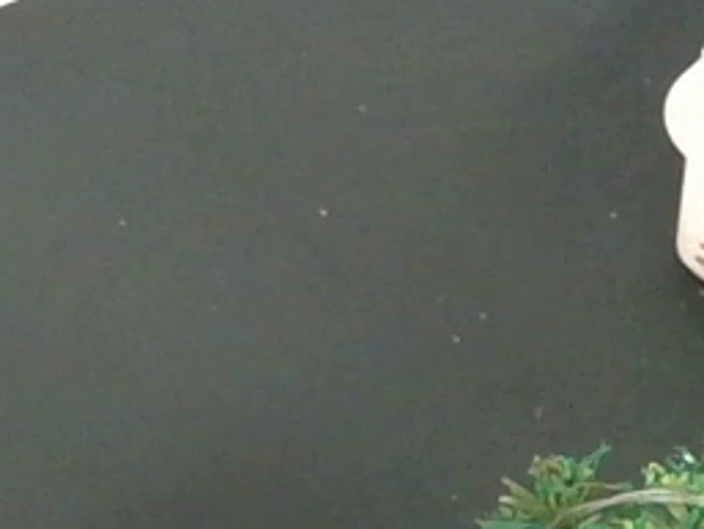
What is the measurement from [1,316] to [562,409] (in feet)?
0.920

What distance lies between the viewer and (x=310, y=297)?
555 millimetres

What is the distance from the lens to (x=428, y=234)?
588 mm

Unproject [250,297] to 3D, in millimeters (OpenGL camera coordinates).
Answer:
(-52, -17, -550)

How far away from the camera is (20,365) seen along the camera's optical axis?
51.0 cm

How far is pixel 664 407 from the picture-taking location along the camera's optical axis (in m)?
0.539

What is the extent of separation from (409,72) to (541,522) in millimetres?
432

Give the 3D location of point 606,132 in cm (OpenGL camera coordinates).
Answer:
(14.8, 7.5, -65.0)

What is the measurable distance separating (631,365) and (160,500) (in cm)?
24.6

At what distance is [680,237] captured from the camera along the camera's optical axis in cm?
57.7

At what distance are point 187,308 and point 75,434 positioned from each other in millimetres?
88

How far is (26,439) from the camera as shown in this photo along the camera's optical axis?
0.487m

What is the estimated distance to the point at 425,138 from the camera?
630mm

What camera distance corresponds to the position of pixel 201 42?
65.6 centimetres

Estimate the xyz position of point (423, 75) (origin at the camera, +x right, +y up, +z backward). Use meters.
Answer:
(0.041, 0.110, -0.661)

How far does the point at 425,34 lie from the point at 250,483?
1.055ft

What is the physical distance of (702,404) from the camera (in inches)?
21.36

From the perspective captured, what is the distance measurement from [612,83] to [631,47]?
37mm
